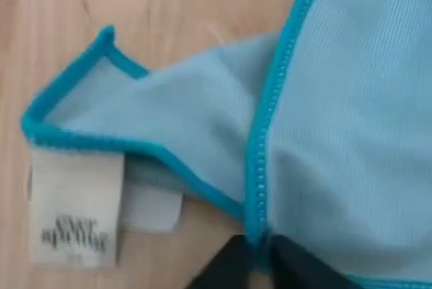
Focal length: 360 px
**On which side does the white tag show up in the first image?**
Left

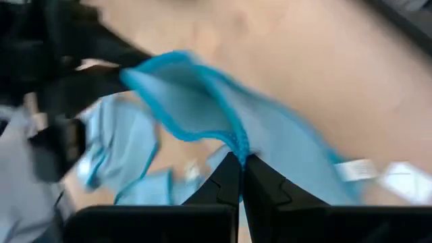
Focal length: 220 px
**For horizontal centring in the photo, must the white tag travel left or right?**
Left

